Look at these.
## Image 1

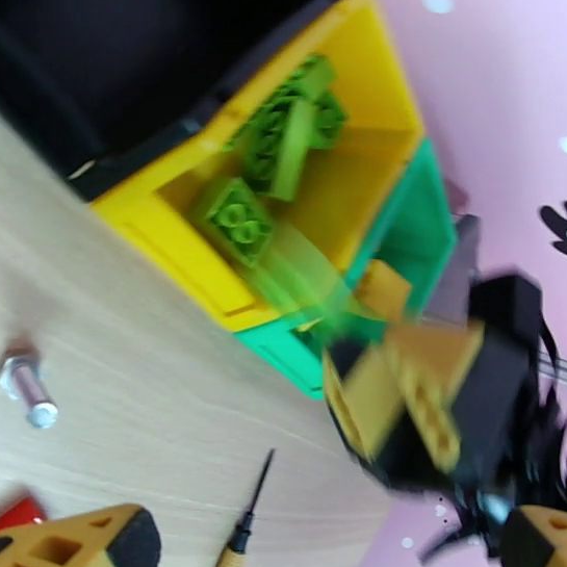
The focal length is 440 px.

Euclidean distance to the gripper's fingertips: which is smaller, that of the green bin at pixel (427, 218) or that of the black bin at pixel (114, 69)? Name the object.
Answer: the black bin
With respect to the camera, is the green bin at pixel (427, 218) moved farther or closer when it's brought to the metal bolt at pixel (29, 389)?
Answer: closer
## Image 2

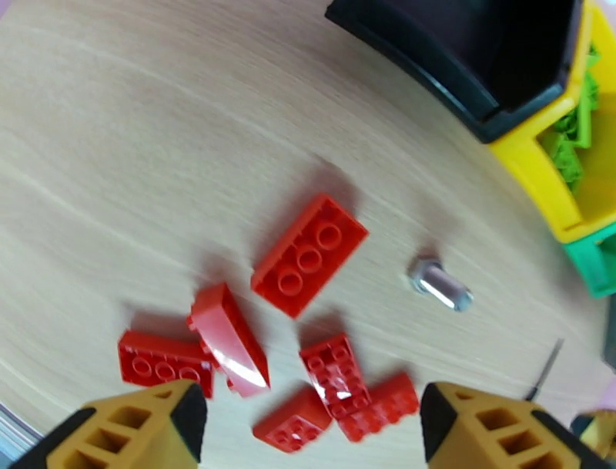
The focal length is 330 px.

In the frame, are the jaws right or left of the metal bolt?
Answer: left
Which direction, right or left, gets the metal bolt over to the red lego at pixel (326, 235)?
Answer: left
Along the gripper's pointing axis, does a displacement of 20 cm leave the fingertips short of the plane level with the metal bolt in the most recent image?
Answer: nope
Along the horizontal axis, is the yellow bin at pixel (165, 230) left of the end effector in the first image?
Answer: yep
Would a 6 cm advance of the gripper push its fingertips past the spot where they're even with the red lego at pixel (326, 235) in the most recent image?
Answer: nope
